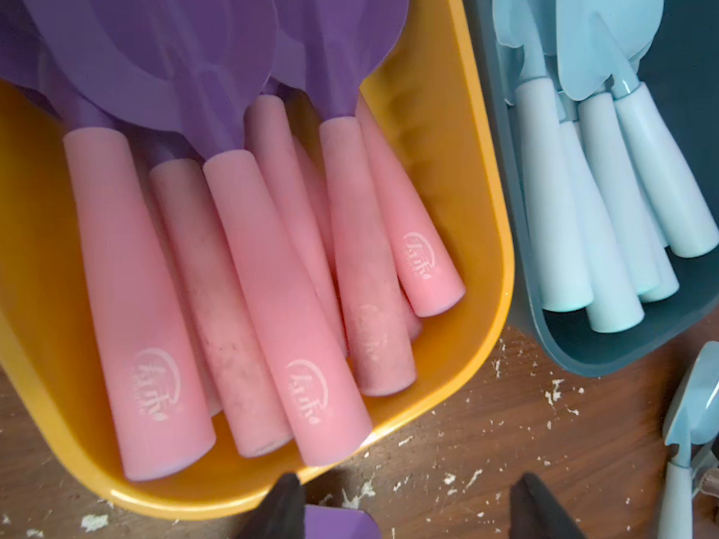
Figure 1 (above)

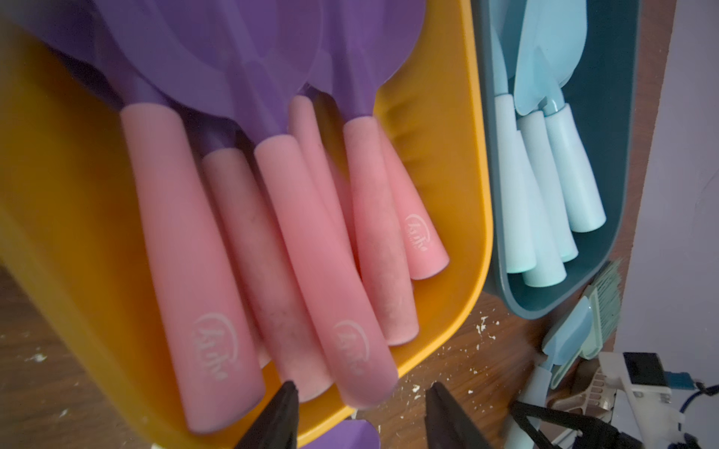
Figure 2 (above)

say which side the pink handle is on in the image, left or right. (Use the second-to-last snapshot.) left
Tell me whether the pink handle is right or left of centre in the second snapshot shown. left
